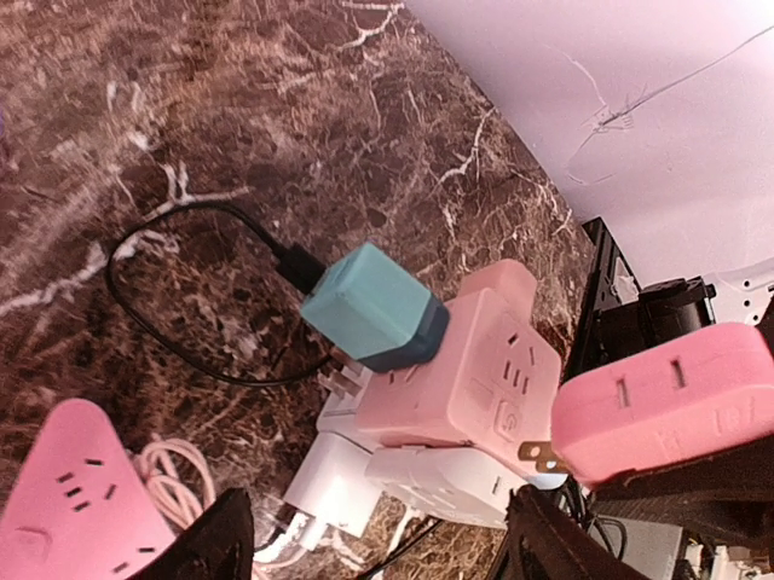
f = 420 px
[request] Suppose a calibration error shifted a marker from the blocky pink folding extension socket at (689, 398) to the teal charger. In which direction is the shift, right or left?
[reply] left
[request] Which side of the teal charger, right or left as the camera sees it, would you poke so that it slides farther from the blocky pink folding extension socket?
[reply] right
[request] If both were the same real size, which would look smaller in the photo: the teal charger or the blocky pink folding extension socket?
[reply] the teal charger
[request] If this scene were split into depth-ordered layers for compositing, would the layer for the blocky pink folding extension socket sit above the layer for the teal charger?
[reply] yes
